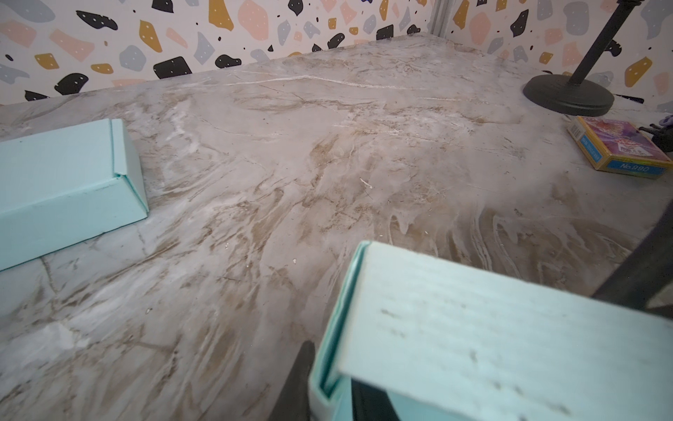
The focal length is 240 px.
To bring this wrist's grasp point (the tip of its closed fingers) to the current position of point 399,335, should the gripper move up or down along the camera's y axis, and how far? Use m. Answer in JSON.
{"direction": "up", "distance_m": 0.017}

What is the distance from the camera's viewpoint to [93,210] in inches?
7.39

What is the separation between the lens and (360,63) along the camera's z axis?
1.561ft

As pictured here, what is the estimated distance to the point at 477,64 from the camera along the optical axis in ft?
1.588

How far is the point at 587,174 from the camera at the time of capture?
0.263 metres

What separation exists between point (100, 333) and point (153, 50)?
0.455 metres

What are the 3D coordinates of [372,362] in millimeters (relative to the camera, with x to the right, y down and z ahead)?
(12, 40, 71)

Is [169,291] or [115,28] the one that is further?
[115,28]

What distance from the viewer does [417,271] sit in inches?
3.44

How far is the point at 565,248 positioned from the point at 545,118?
240 millimetres

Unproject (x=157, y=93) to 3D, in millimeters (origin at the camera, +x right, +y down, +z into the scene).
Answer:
(-278, -192, 378)

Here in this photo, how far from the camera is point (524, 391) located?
0.227 ft

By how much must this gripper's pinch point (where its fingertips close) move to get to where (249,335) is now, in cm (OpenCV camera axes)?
(-5.2, 1.8, 5.9)

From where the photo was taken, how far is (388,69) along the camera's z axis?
1.494 feet

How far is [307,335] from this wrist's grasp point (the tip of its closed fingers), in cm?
6.4

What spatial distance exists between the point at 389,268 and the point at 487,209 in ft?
0.622

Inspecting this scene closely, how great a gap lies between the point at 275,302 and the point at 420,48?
617 millimetres

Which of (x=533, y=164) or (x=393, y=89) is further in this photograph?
(x=393, y=89)

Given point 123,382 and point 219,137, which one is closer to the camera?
point 123,382

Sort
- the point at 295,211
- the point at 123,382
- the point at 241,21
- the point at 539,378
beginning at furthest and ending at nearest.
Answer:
the point at 241,21, the point at 295,211, the point at 123,382, the point at 539,378

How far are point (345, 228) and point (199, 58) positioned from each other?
1.503ft

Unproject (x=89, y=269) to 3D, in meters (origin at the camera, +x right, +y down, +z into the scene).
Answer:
(-0.187, 0.034, 0.182)

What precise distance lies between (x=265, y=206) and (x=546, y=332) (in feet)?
0.671

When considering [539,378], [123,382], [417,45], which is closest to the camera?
[539,378]

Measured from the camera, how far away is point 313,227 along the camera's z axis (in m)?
0.209

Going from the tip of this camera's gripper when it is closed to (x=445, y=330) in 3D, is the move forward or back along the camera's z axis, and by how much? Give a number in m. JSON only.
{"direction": "back", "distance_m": 0.017}

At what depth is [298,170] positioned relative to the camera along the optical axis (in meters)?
0.259
